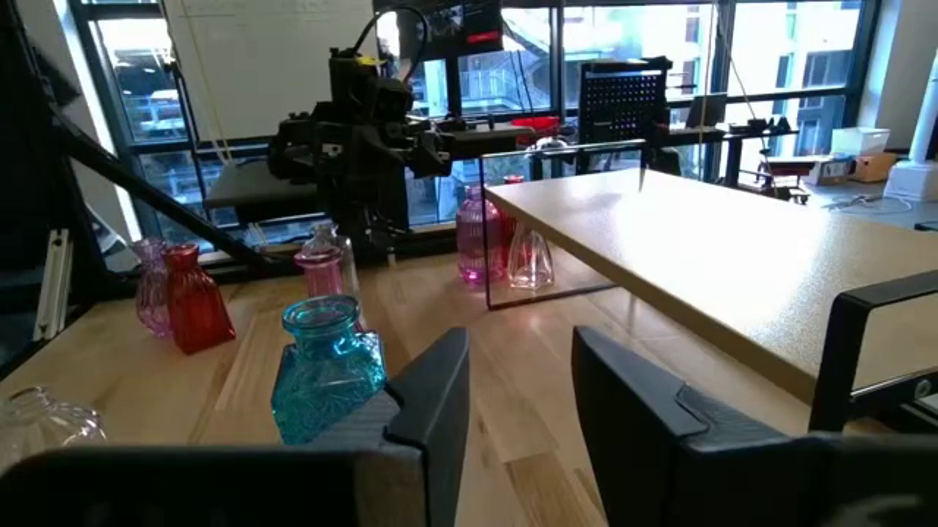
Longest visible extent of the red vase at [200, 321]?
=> In real life, the red vase at [200, 321] is about 11.3 centimetres long.
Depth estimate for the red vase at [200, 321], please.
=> The picture puts the red vase at [200, 321] at a depth of 51.1 centimetres.
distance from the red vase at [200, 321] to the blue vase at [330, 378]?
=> In the real scene, the red vase at [200, 321] and the blue vase at [330, 378] are separated by 32.4 centimetres, point to point.
